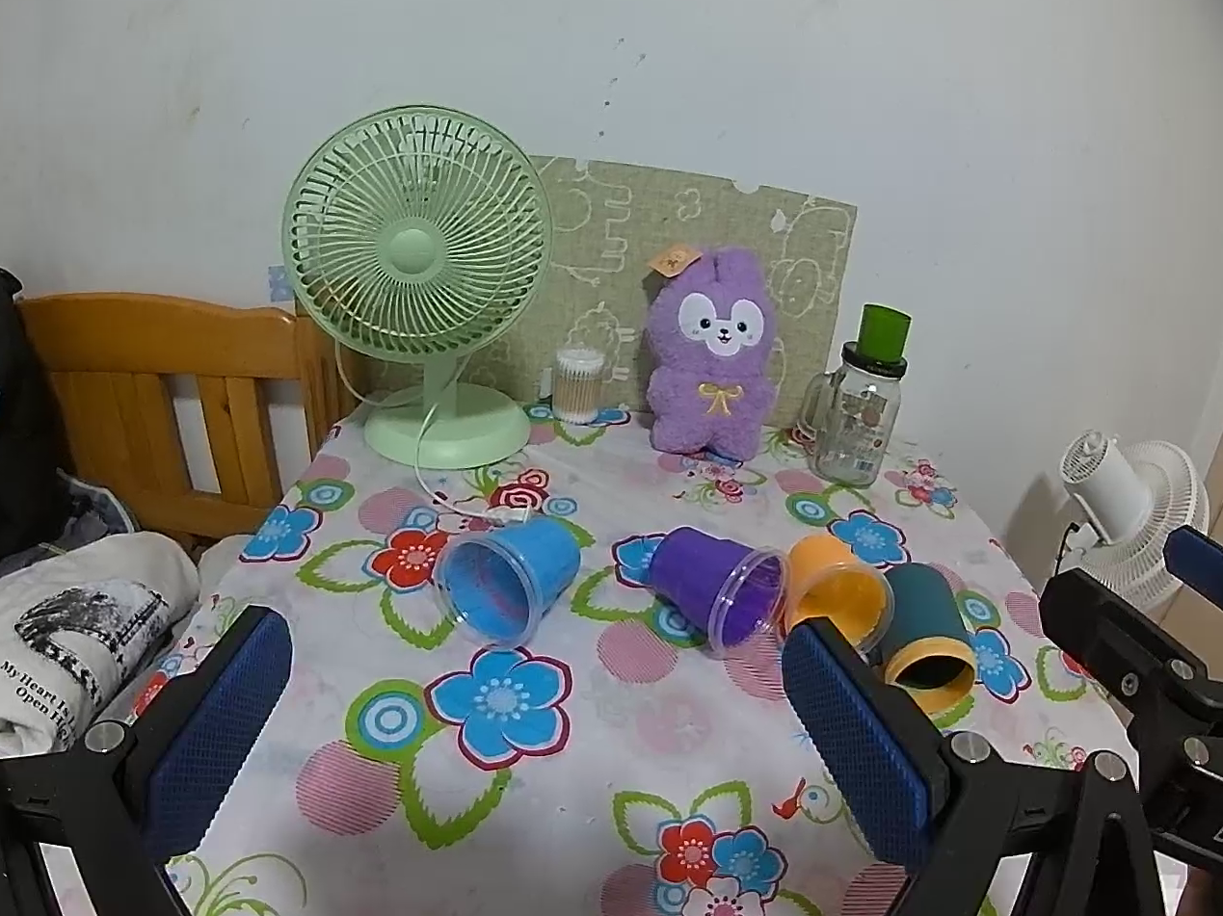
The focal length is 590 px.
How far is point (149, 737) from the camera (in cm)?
6.5
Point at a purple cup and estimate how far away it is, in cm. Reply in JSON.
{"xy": [714, 585], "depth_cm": 34.9}
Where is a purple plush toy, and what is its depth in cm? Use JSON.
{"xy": [709, 357], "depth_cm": 57.8}
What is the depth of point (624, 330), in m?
0.673
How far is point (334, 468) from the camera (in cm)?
55.2
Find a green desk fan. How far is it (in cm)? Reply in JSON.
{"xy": [422, 279], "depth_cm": 44.1}
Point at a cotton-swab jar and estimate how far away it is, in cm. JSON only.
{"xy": [576, 386], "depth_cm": 65.5}
